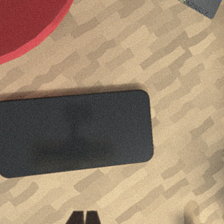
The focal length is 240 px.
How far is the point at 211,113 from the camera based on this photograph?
245mm

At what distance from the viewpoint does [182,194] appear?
0.240 m

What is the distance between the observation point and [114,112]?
22.2 centimetres

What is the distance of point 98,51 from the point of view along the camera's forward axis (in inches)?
9.00

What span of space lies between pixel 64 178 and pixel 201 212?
14.7 cm

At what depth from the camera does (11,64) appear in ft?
0.713

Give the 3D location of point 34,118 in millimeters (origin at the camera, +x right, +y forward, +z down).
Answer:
(-71, 212, 6)

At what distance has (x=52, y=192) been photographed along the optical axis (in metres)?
0.221

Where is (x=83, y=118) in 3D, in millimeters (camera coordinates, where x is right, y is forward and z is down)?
(-27, 218, 7)

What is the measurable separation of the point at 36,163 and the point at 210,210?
18.5 cm

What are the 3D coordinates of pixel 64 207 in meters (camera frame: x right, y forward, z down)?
(-0.046, 0.223, 0.092)

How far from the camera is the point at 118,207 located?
230mm

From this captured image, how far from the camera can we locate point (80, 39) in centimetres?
22.6

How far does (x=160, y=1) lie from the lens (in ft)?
0.779
